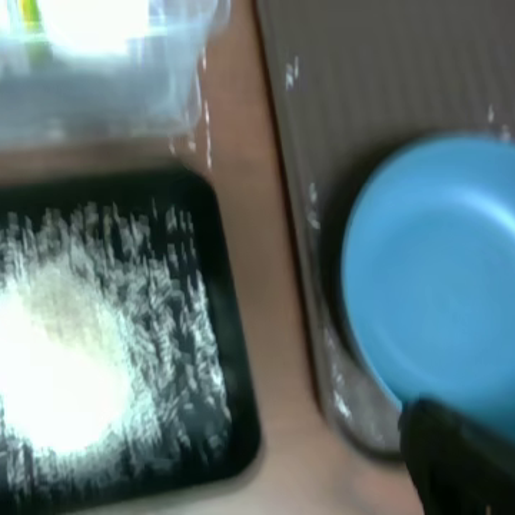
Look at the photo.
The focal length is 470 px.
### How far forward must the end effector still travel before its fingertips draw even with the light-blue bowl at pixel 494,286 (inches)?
8.6

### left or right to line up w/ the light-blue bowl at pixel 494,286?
right

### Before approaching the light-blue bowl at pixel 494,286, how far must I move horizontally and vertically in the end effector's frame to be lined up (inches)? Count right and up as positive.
[8.5, -3.6]

